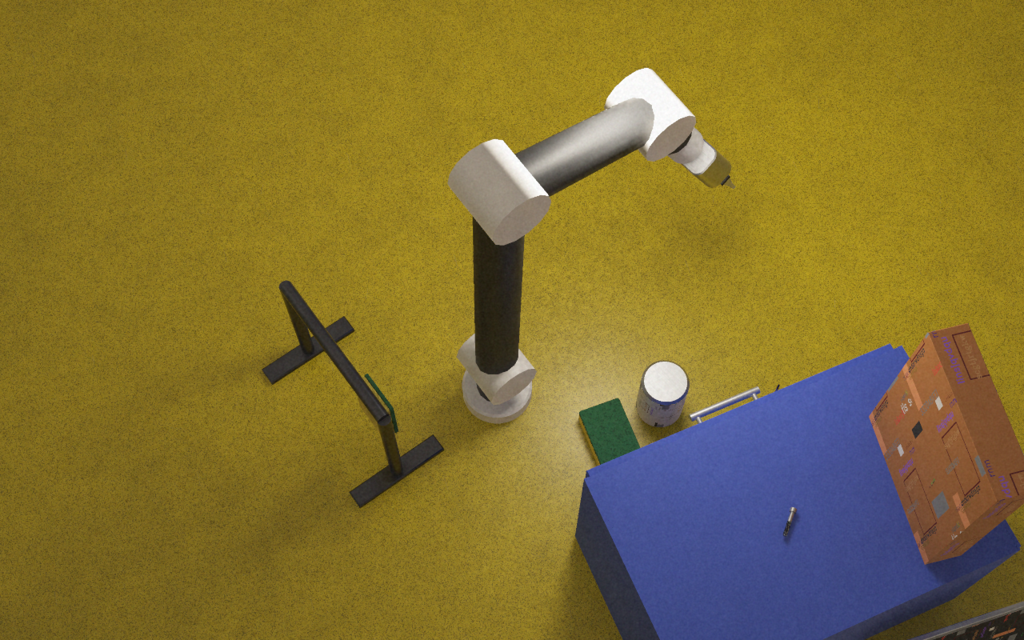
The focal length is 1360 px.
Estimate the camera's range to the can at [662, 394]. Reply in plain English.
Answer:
Judging by eye, the can at [662, 394] is 2.08 m from the camera.
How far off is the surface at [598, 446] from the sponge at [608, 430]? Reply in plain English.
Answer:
The direct distance between the sponge at [608, 430] and the surface at [598, 446] works out to 0.03 m.
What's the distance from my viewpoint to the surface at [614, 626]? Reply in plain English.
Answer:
In camera coordinates, the surface at [614, 626] has a depth of 2.04 m.
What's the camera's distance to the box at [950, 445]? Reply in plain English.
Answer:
The z-distance from the camera to the box at [950, 445] is 1.61 m.
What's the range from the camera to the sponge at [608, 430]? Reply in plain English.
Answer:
The camera sees the sponge at [608, 430] at a depth of 2.14 m.
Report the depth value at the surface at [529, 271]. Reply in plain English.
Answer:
From where the picture was taken, the surface at [529, 271] is about 2.28 m away.
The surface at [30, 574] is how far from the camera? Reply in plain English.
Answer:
The picture puts the surface at [30, 574] at a depth of 2.08 m.
